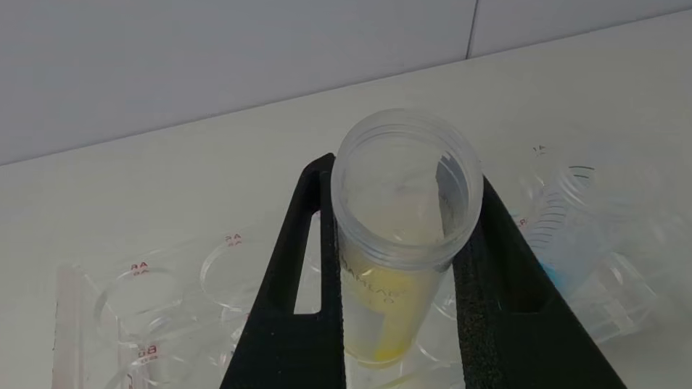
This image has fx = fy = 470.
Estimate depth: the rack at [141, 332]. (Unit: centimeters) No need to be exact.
24 cm
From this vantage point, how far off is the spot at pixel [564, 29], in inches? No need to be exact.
18 in
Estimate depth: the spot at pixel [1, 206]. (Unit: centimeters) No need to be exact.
31 cm
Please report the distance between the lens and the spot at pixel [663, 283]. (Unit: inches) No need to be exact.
10 in
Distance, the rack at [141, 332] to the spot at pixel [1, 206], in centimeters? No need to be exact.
15 cm
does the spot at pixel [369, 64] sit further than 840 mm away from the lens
No
